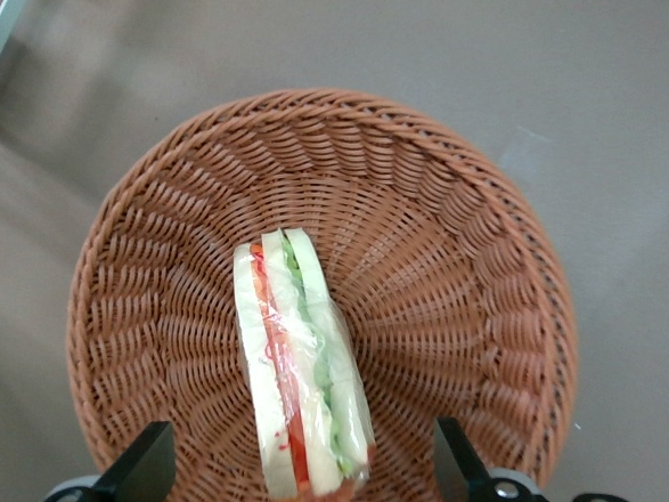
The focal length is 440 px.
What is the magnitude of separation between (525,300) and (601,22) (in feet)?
0.599

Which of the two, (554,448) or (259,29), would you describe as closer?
(554,448)

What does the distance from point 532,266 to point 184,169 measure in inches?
7.95

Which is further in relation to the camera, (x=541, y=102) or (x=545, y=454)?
(x=541, y=102)

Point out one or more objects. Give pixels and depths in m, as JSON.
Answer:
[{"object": "round reddish-brown wicker basket", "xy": [457, 235], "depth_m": 0.271}, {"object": "sandwich", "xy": [295, 361], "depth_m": 0.207}]

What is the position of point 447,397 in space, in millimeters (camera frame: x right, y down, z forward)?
(71, 92, 275)

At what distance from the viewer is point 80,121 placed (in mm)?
327

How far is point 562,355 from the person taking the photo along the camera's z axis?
22.5cm

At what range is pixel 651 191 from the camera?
0.271 metres

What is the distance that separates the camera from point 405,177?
26.3 centimetres

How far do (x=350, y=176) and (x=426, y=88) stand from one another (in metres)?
0.077

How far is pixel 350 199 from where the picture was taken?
0.282 meters

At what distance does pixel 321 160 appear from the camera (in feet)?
0.910

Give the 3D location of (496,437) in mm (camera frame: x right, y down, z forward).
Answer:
(93, 107, 249)

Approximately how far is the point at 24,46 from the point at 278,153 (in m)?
0.227

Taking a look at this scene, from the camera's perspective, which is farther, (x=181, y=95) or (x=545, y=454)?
(x=181, y=95)

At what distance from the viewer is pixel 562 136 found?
27.9 centimetres

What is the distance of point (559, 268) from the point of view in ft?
0.733
